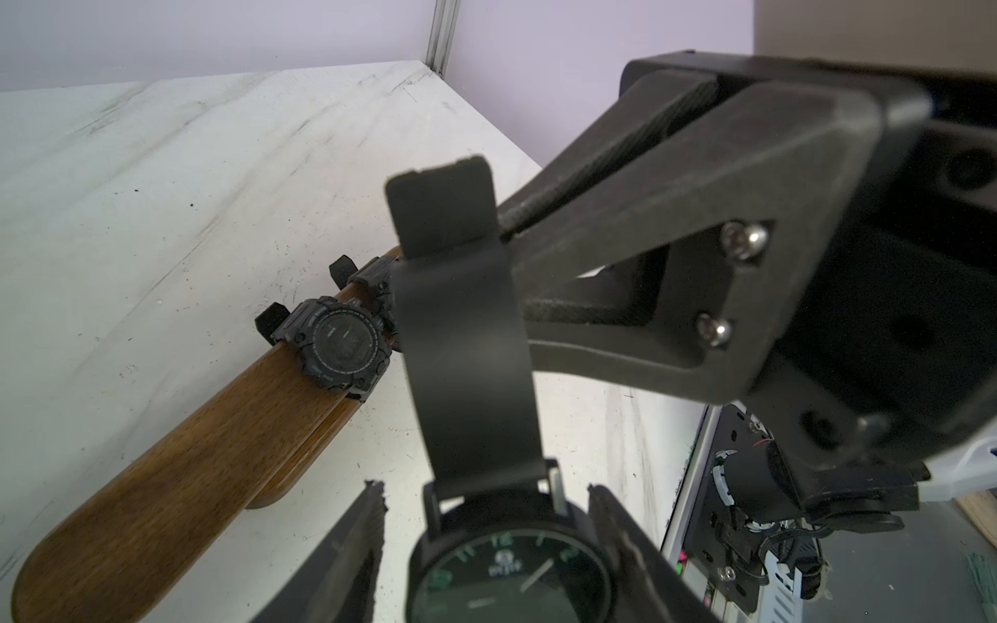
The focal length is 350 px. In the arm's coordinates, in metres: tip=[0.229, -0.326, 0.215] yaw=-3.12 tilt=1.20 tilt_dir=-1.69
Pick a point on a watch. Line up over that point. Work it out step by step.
Watch: pixel (510, 559)
Going straight down, the gripper lands at: (490, 505)
Gap right in the image ~ -0.005 m (measured in the arm's xy plane; from this camera angle, the point appears right of the landing spot)
Gap up in the image ~ -0.014 m
Image right, in the arm's axes = (cos(yaw), sin(yaw)) = (cos(-3.12), sin(-3.12)) = (-1.000, -0.022)
Image up, in the arm's axes = (-sin(yaw), cos(yaw)) = (0.022, -1.000)
Move = gap right * image right + gap up * image up = -0.005 * (-1.000, -0.022) + (-0.014) * (0.022, -1.000) = (0.005, 0.014) m
Target = tip + move = (0.229, -0.326) + (0.005, 0.014) = (0.234, -0.312) m
Distance to move = sqrt(0.005**2 + 0.014**2) = 0.015 m
Already lined up (within 0.02 m)? 0.015 < 0.02, so yes
